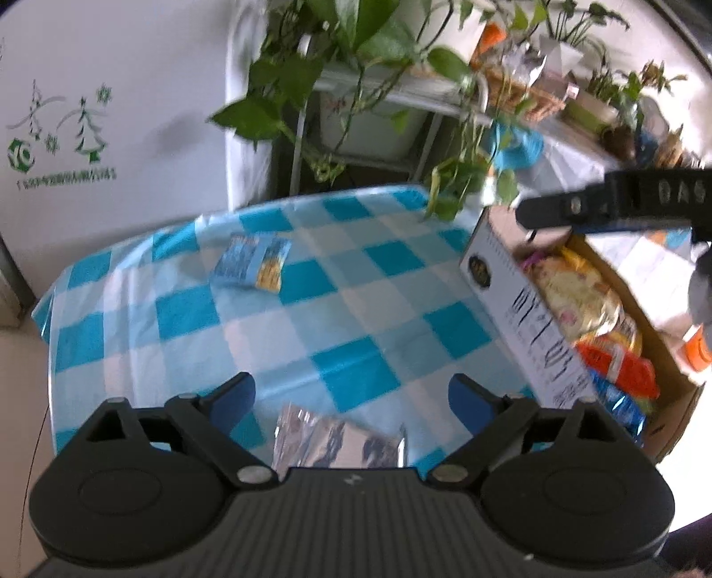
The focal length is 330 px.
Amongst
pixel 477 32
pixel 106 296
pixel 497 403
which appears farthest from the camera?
pixel 477 32

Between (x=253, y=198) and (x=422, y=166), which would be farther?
(x=422, y=166)

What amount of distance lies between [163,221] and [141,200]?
0.140 feet

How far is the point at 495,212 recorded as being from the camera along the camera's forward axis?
0.305 metres

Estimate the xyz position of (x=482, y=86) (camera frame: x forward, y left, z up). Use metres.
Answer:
(0.347, -0.170, 0.279)

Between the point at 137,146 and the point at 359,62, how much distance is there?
0.262 m

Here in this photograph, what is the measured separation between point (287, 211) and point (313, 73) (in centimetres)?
17.7

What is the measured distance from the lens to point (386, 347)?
272 millimetres

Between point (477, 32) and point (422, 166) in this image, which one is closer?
point (477, 32)

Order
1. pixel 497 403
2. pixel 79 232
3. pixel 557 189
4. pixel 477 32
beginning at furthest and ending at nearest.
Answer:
1. pixel 557 189
2. pixel 79 232
3. pixel 477 32
4. pixel 497 403

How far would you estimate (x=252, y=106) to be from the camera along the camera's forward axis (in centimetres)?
24.6

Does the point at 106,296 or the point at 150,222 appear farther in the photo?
the point at 150,222

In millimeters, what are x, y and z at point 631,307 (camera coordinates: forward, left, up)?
(303, -346, -11)

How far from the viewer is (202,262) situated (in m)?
0.312

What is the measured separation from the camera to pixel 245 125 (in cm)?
25.3

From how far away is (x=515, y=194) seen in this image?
0.482m

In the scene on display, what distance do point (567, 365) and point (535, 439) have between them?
0.611ft

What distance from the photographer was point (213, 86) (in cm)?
25.3

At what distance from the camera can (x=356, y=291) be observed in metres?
0.314

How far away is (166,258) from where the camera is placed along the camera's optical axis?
307 mm

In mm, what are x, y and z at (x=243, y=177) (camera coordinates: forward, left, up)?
(395, 141, 157)

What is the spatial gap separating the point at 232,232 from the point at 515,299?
11.97 inches

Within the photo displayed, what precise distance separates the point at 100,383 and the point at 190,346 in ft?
0.282
